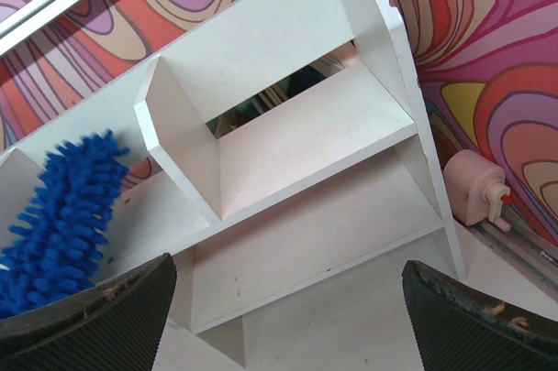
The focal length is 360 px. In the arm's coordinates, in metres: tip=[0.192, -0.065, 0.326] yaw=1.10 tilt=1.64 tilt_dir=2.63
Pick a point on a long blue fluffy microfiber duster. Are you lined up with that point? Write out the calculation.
Long blue fluffy microfiber duster: pixel (51, 263)
Spot straight below the gripper: below the image
Error right in the image ≈ -0.214 m
Error up in the image ≈ 0.082 m
Image right, in the arm's axes = (cos(yaw), sin(yaw)) = (cos(1.10), sin(1.10)) = (0.454, 0.891)
Image up, in the arm's axes = (-sin(yaw), cos(yaw)) = (-0.891, 0.454)
Move = error right × image right + error up × image up = -0.214 × (0.454, 0.891) + 0.082 × (-0.891, 0.454) = (-0.170, -0.153) m
New position = tip + move = (0.192, -0.065) + (-0.170, -0.153) = (0.022, -0.218) m
Length of the move = √((-0.170)² + (-0.153)²) = 0.229 m
Lined up (within 0.02 m)? 0.229 ≥ 0.02, so no
